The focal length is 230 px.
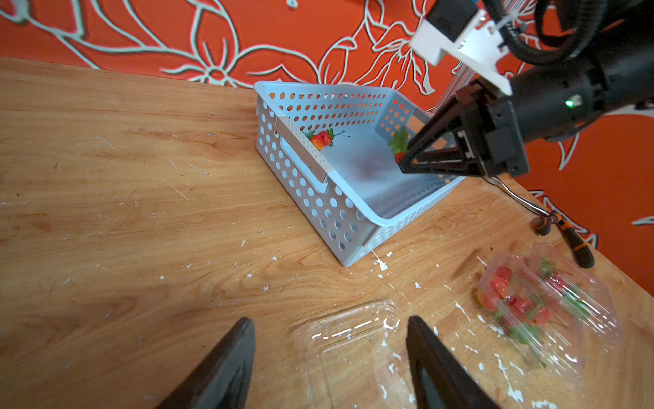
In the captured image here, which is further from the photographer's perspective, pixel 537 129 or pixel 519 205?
pixel 519 205

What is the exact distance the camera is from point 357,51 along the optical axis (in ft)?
1.660

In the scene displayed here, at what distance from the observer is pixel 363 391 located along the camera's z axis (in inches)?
6.78

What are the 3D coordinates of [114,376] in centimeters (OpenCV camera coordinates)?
(-12.7, 9.8, 13.4)

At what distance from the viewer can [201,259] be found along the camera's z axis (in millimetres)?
195

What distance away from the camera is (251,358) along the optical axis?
90 millimetres

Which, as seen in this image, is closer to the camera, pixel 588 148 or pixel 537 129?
pixel 537 129

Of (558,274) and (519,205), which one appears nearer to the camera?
(558,274)

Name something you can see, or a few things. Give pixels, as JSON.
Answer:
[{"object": "open clear plastic clamshell container", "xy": [354, 339]}]

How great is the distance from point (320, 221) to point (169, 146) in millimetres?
193

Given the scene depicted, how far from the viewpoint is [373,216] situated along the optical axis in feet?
0.584

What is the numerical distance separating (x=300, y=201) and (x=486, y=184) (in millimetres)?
450

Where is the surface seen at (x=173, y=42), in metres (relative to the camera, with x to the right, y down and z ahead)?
(-0.241, -0.223, 0.352)

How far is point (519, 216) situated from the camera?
46.0 centimetres

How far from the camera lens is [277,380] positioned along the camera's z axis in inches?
6.24

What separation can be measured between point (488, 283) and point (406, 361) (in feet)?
0.797

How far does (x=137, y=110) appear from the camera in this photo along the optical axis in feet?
0.927

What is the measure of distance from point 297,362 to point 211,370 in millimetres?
125
